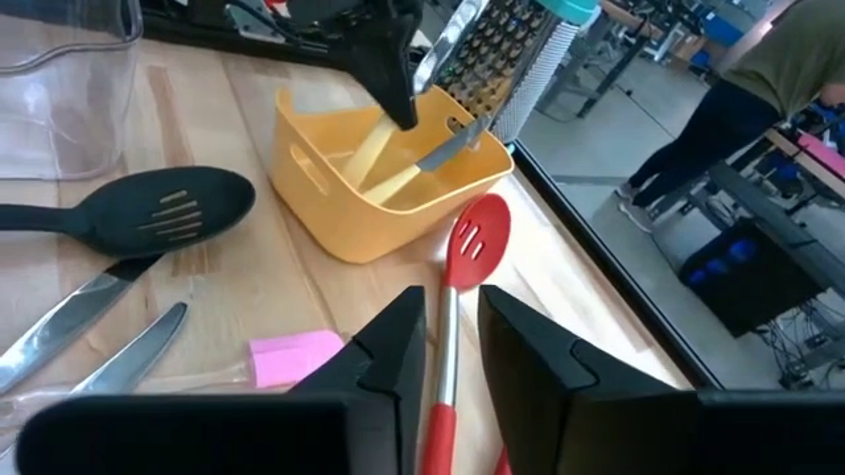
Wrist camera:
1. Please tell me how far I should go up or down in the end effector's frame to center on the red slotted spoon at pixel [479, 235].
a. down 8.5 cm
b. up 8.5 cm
a
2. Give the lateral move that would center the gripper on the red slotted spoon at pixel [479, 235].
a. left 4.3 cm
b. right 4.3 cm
b
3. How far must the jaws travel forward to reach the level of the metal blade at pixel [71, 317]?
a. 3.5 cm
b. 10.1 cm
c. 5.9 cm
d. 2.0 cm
b
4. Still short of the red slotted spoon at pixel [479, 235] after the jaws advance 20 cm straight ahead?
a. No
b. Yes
b
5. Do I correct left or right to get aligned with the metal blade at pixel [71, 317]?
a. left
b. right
a
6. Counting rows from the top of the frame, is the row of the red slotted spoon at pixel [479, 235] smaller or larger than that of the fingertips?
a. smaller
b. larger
a
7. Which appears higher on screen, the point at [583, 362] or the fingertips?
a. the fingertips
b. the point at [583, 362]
a
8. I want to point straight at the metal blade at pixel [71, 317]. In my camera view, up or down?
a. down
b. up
a
